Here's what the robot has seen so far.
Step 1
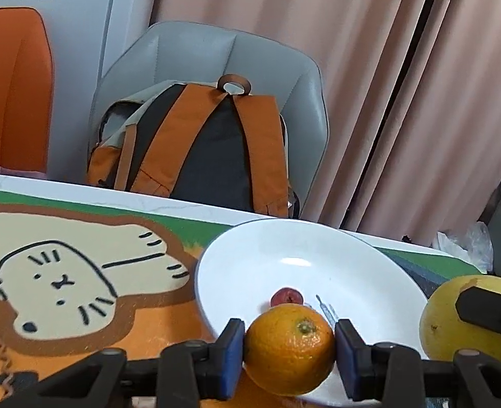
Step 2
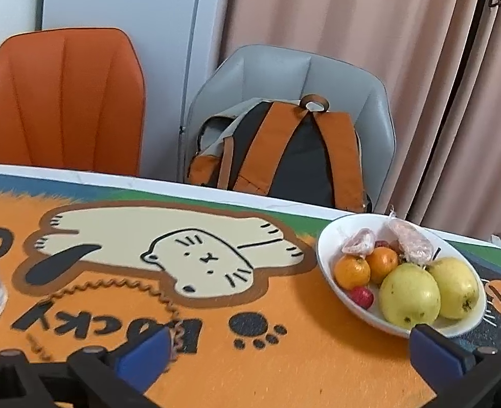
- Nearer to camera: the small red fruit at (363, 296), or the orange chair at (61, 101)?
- the small red fruit
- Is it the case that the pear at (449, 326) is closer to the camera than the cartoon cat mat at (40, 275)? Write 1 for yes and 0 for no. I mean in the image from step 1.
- 1
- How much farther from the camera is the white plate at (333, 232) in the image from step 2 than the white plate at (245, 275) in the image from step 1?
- 111mm
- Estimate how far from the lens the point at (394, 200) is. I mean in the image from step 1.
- 1710mm
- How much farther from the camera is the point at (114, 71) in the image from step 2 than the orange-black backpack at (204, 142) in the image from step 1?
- 278mm
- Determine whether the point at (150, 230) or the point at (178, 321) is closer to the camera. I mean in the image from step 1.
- the point at (178, 321)
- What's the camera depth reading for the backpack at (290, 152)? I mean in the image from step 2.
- 761mm
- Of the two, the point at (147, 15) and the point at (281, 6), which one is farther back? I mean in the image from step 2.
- the point at (281, 6)
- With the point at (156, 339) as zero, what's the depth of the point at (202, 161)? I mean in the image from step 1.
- 365mm
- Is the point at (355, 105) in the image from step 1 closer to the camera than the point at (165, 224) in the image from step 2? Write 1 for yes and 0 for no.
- 0
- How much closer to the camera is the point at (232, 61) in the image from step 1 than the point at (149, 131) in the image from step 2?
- 328mm
